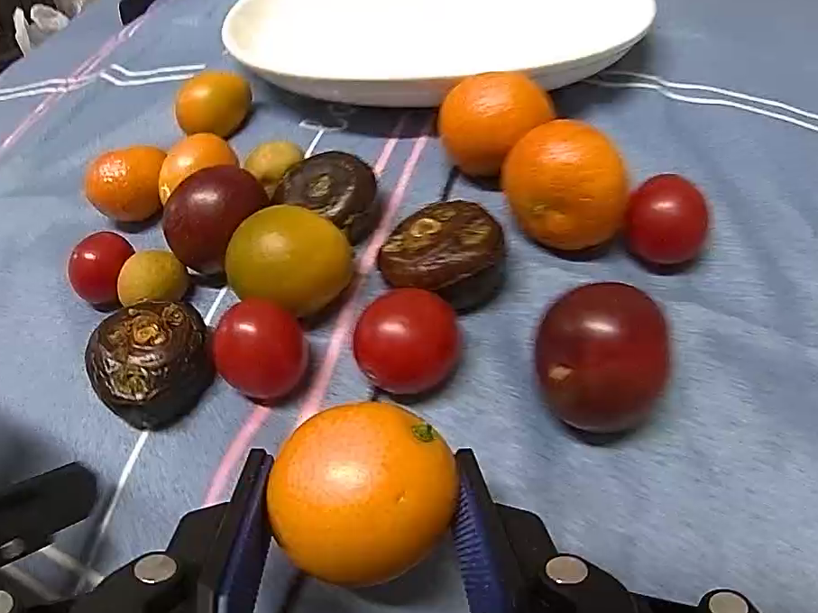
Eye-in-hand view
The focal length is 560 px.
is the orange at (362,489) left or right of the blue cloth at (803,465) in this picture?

left

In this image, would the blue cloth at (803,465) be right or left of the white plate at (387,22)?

right

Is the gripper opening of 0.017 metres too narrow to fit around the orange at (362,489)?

yes

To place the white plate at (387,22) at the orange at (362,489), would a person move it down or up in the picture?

down

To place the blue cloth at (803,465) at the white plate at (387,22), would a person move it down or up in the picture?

up

